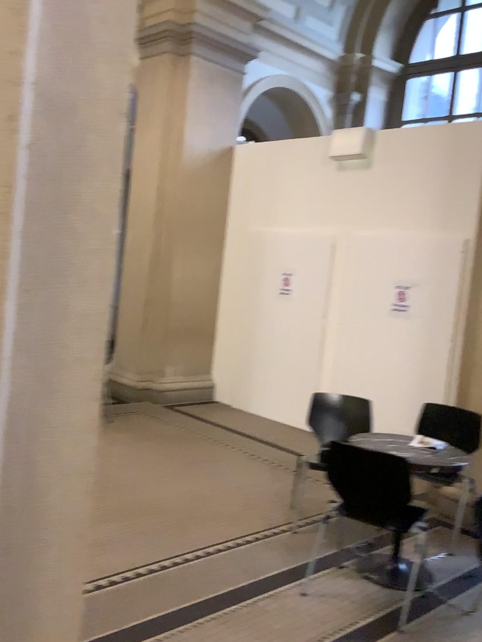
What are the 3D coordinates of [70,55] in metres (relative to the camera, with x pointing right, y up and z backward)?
(-0.32, 0.50, -1.20)

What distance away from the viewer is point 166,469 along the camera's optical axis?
498 cm

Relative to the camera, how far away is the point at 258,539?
3.96 metres

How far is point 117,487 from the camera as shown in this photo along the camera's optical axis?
4.51 meters

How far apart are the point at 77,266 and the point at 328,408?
138 inches

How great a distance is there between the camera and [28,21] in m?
1.17

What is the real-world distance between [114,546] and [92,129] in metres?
2.92

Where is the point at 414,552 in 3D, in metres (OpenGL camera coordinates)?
(0.87, -1.16, -3.34)

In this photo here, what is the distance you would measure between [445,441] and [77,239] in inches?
131

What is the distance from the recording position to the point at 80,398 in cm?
128

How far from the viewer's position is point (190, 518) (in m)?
4.14

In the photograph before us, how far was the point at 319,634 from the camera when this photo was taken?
298 cm

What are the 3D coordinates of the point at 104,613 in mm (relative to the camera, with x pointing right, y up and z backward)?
(-609, -1308, -2944)

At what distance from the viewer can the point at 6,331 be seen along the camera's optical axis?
122 cm

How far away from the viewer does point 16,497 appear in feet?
4.16
